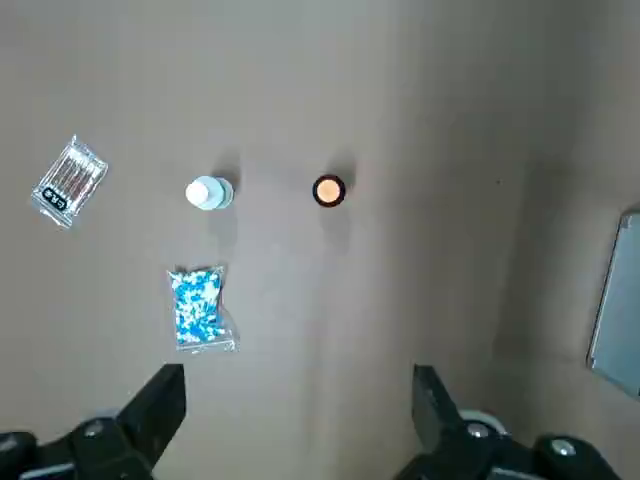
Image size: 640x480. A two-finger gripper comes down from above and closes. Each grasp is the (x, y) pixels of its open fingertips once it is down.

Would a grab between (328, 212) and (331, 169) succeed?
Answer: Yes

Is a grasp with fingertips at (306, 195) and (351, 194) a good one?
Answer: Yes

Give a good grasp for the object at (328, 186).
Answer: [[313, 209], [344, 173]]

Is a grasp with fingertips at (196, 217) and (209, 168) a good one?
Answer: Yes

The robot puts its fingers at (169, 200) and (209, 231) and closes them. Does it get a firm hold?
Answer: No

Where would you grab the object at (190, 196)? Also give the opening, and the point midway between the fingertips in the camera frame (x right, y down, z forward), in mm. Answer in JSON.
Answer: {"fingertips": [[200, 218], [211, 169]], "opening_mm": 68, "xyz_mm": [-156, -69, 523]}

